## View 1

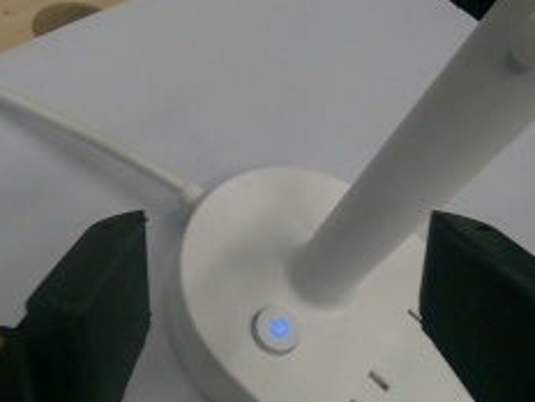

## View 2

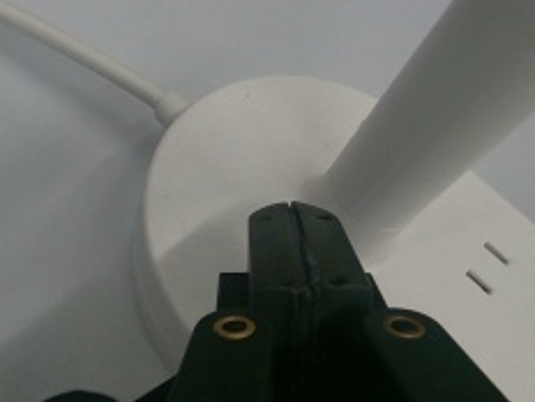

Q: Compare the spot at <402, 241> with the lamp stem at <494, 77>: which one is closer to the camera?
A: lamp stem at <494, 77>
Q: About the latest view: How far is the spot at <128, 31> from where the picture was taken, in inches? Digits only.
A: 7.2
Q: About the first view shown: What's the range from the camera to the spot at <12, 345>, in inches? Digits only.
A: 2.5
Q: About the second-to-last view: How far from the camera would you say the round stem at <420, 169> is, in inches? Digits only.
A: 4.7
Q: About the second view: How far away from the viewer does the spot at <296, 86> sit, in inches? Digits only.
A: 5.9
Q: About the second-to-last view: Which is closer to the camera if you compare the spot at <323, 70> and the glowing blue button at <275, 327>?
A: glowing blue button at <275, 327>
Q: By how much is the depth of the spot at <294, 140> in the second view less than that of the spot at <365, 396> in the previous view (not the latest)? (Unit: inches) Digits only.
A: 0.9
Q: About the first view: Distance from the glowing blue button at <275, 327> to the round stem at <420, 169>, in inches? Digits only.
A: 2.8
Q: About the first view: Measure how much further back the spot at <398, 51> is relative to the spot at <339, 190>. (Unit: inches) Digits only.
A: 5.0
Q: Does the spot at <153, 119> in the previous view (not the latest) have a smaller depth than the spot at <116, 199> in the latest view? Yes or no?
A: no
